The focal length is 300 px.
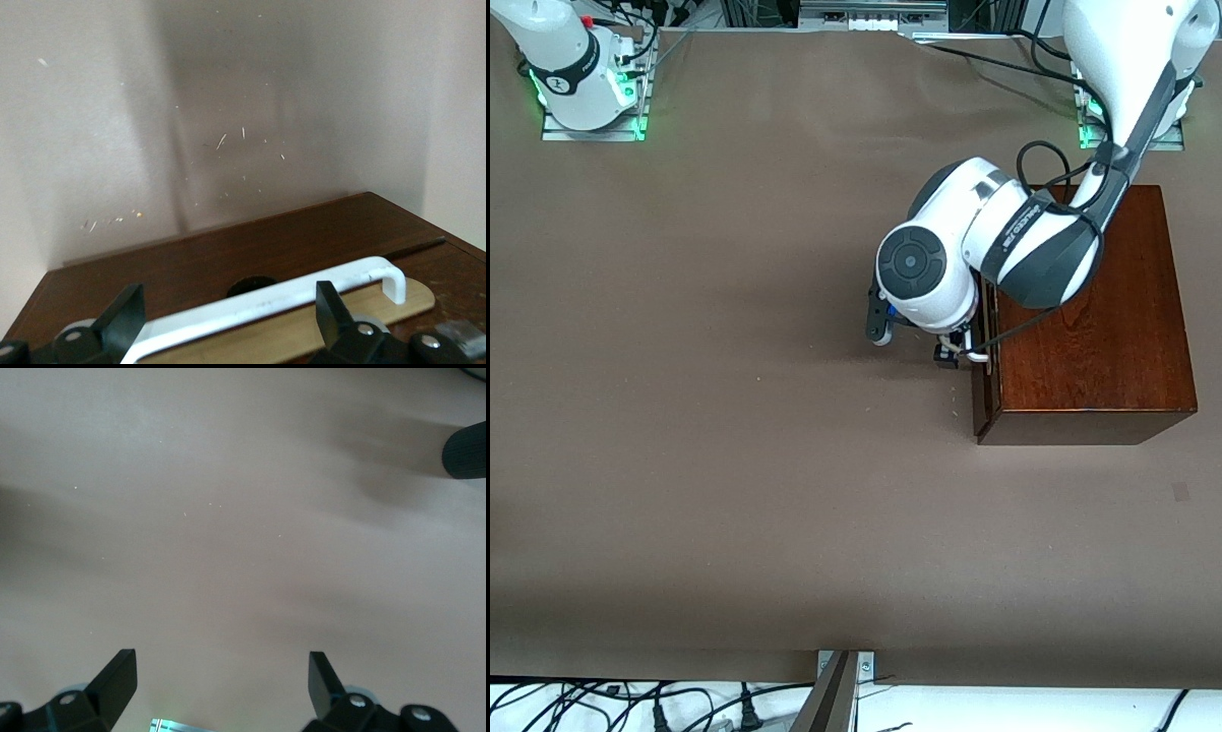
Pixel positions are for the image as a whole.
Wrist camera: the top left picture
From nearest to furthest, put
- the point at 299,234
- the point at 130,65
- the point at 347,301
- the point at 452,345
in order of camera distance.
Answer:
the point at 452,345 → the point at 347,301 → the point at 130,65 → the point at 299,234

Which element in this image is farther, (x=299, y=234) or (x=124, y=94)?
(x=299, y=234)

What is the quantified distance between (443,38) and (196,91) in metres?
0.261

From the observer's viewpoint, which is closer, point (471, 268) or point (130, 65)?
point (471, 268)

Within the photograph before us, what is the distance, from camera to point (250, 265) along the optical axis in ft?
0.778

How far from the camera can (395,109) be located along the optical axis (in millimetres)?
315

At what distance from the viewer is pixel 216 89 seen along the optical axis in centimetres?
26.2

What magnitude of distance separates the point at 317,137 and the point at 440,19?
171 millimetres

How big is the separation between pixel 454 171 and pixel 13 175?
0.469 meters

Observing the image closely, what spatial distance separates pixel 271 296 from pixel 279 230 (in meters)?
0.129

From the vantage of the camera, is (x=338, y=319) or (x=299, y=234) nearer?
(x=338, y=319)

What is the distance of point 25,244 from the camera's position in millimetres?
262

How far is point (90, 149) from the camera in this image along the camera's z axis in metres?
0.251

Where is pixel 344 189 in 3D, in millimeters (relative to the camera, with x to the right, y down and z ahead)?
(112, 4, 331)

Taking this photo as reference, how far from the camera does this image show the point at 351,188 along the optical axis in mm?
333

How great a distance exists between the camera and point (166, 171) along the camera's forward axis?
0.274 metres

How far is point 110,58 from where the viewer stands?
0.234m

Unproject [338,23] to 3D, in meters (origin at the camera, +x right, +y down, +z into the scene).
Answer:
(0.086, -0.151, 0.271)

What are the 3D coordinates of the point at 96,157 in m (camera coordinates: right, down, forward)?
(-0.129, -0.024, 0.254)

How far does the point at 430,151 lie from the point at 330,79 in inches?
6.28

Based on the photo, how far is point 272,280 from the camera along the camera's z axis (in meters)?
0.216

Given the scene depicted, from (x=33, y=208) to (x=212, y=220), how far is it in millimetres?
158

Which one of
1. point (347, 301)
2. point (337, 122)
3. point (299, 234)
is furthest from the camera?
point (337, 122)
